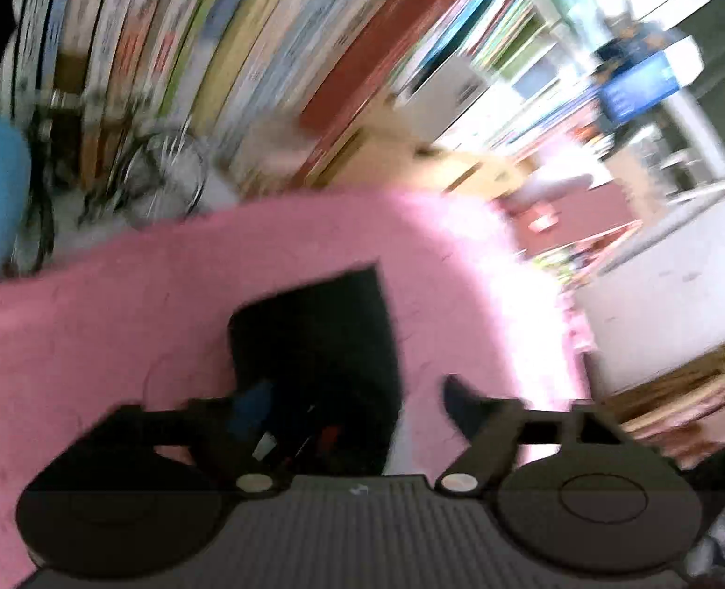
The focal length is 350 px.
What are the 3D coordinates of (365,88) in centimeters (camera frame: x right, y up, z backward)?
(0.2, 14.2, -21.1)

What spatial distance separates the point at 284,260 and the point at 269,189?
5.7 cm

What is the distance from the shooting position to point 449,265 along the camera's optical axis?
12.23 inches

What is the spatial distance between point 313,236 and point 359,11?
0.154 metres

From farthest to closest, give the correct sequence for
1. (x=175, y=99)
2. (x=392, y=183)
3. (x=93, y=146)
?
(x=392, y=183) → (x=175, y=99) → (x=93, y=146)

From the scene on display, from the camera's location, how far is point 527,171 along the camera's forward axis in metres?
0.518

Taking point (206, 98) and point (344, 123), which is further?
point (344, 123)

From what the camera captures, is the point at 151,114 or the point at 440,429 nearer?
the point at 151,114

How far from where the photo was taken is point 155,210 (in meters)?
0.157

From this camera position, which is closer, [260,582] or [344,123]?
[260,582]

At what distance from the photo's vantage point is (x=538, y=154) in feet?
1.706

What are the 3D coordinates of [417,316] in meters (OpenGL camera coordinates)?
(0.039, -0.016, -0.248)

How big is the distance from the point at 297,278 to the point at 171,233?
76 millimetres

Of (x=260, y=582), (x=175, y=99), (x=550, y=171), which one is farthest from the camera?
(x=550, y=171)

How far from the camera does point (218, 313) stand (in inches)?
6.16

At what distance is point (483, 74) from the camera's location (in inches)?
9.81

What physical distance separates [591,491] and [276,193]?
225 mm

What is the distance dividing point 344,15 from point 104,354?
0.228 metres

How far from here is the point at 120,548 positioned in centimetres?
3.2

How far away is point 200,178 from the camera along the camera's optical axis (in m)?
0.186

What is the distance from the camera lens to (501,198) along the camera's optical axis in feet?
1.730

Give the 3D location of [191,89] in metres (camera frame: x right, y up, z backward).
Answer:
(-0.105, 0.127, -0.170)

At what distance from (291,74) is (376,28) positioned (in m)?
0.064
